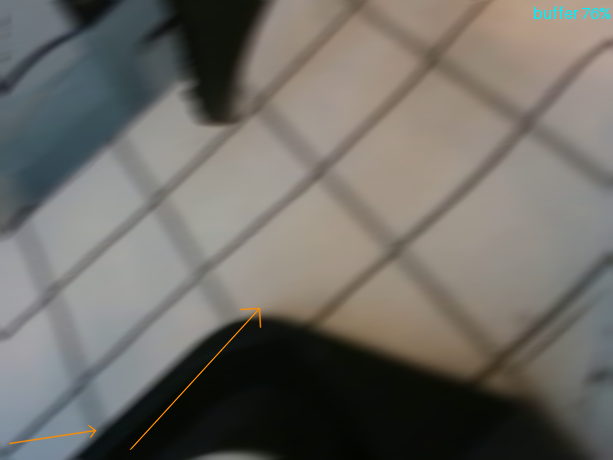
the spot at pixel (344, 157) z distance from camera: 18.2 centimeters
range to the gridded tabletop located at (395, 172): 17.2 centimeters
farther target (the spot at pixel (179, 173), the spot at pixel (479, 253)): The spot at pixel (179, 173)
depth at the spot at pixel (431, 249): 15.7 centimeters
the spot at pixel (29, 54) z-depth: 42.6 centimeters
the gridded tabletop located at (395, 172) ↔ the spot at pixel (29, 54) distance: 36.1 centimeters
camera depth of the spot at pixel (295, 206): 18.0 centimeters
